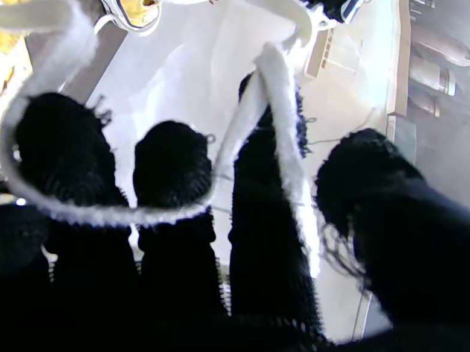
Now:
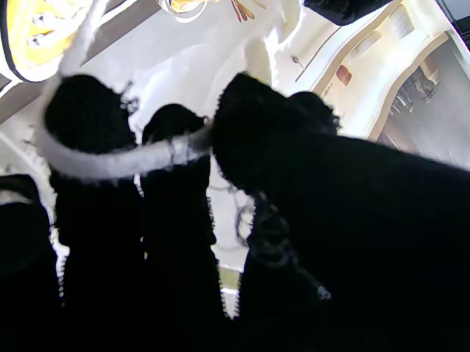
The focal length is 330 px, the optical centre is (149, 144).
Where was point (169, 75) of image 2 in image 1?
[165, 87]
